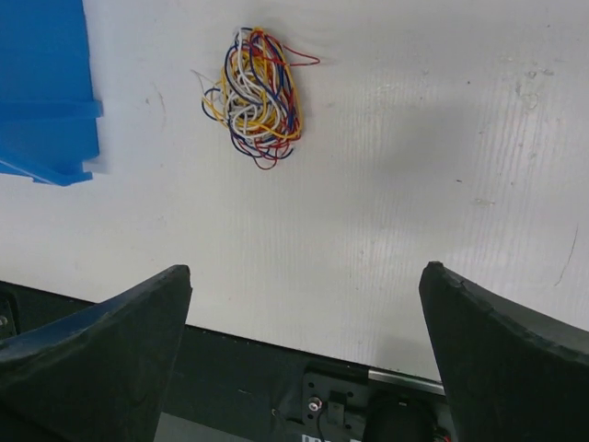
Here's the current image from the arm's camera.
<question>Which is nearer in depth, pixel <534, 394> or the white table seen at <488, 148>?</question>
<answer>pixel <534, 394></answer>
<question>Camera distance of pixel <62, 147>, in inches? Leave out the unit.</question>
<answer>14.4</answer>
<question>In this picture, how far from the camera is pixel <520, 165>, in inches? Leave out the unit.</question>
<answer>11.0</answer>
<question>I want to know how far pixel <534, 394> is from the white table seen at <488, 148>. Use inches. Leave out the unit.</question>
<answer>9.7</answer>
<question>If I'm looking through this camera, how far away is pixel <427, 354>, in inches? Leave out the unit.</question>
<answer>13.6</answer>
<question>Find the depth of pixel <101, 196>. Use inches. Leave out the unit.</question>
<answer>16.9</answer>
